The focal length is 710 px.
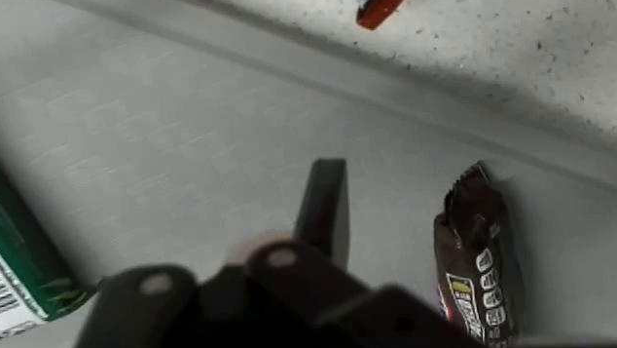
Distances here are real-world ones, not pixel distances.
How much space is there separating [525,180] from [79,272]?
0.18 meters

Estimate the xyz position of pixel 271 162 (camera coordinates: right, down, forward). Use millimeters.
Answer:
(-14, -5, 273)

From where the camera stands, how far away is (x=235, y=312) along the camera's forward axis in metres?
0.11

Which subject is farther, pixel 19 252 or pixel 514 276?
pixel 514 276

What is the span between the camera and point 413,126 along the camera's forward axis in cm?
26.7

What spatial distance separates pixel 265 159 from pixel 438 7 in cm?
8.6

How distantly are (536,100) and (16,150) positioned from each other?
0.628ft

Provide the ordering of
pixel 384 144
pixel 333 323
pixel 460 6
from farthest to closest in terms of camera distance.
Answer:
pixel 384 144 > pixel 460 6 > pixel 333 323

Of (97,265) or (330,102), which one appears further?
(97,265)

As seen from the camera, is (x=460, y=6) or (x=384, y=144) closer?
(x=460, y=6)

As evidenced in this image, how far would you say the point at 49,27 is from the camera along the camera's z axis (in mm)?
247

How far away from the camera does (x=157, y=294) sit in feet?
0.36

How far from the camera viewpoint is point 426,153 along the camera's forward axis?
10.74 inches

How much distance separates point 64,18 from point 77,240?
0.284 ft

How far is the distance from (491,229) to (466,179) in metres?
0.02

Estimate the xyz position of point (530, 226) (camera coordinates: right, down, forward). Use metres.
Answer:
(0.093, 0.022, 0.291)

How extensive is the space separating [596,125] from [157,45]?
0.17 meters

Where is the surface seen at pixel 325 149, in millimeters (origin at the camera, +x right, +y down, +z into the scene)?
(7, -9, 271)

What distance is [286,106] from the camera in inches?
10.32

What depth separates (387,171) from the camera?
0.907ft

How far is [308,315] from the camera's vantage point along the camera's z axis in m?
0.10

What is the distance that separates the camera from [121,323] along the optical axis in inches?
4.06

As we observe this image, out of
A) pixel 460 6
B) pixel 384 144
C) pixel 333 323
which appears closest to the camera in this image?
pixel 333 323
